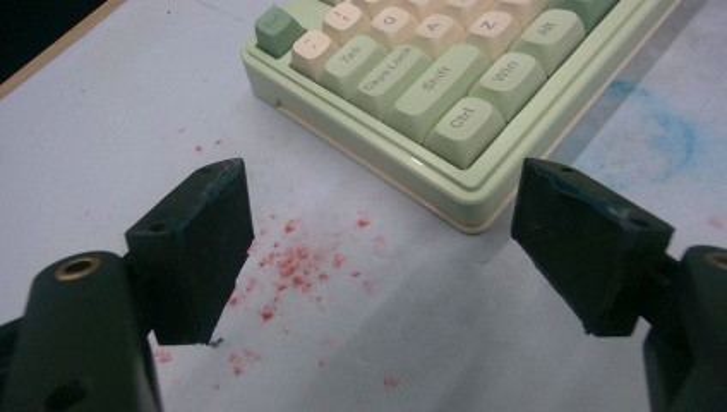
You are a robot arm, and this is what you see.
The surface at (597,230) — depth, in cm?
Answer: 7.5
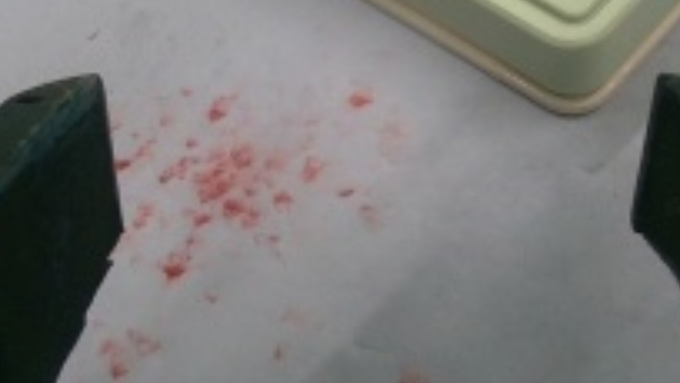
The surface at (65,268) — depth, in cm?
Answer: 8.8
